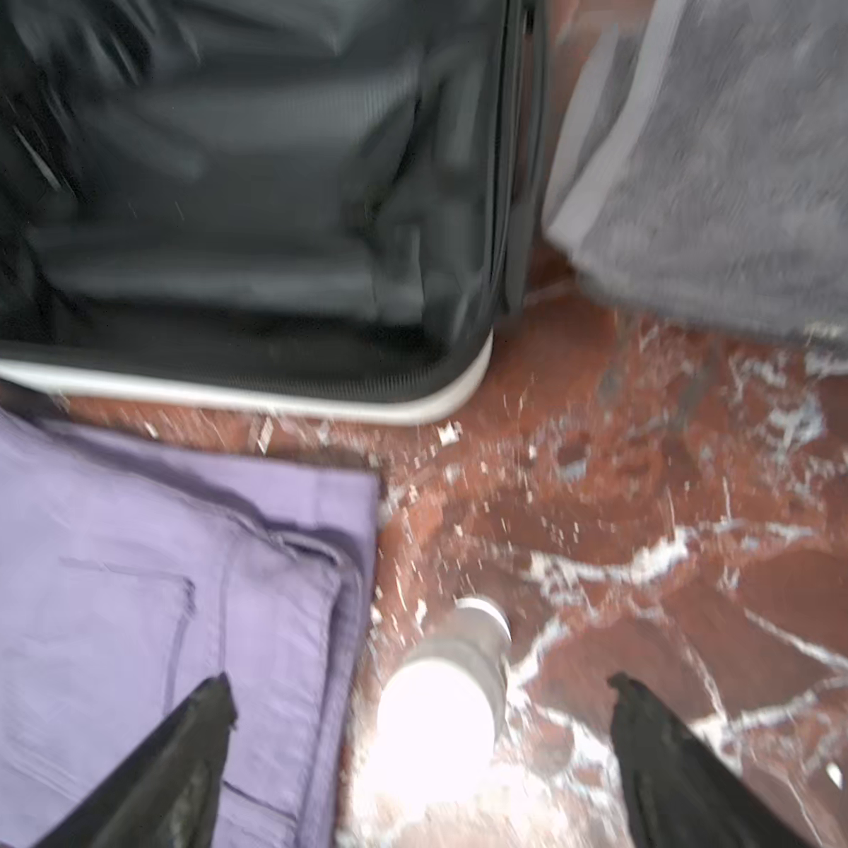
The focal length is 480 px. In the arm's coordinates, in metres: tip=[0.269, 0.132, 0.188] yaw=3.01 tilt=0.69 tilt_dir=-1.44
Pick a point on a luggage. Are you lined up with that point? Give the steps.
Luggage: at (193, 201)
Where the gripper would land, going straight down: (478, 586)
Offset right in the picture: about -0.205 m
Offset up in the picture: about 0.258 m
Picture right, in the arm's axes = (cos(yaw), sin(yaw)) = (cos(3.01), sin(3.01)) = (-0.991, 0.131)
Picture up, in the arm's axes = (-sin(yaw), cos(yaw)) = (-0.131, -0.991)
Move = offset right * picture right + offset up * picture up = -0.205 * (-0.991, 0.131) + 0.258 * (-0.131, -0.991) = (0.169, -0.283) m
Target = tip + move = (0.269, 0.132) + (0.169, -0.283) = (0.438, -0.151) m
Distance to move = sqrt(0.169^2 + (-0.283)^2) = 0.330 m
Lined up (within 0.02 m)? 0.330 >= 0.02, so no
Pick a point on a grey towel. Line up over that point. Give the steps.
Grey towel: at (844, 174)
Where the gripper would land, going straight down: (478, 586)
Offset right in the picture: about 0.197 m
Offset up in the picture: about 0.199 m
Picture right, in the arm's axes = (cos(yaw), sin(yaw)) = (cos(3.01), sin(3.01)) = (-0.991, 0.131)
Picture up, in the arm's axes = (-sin(yaw), cos(yaw)) = (-0.131, -0.991)
Move = offset right * picture right + offset up * picture up = 0.197 * (-0.991, 0.131) + 0.199 * (-0.131, -0.991) = (-0.221, -0.171) m
Target = tip + move = (0.269, 0.132) + (-0.221, -0.171) = (0.048, -0.039) m
Distance to move = sqrt((-0.221)^2 + (-0.171)^2) = 0.279 m
Lined up before moving (within 0.02 m)? 0.279 >= 0.02, so no
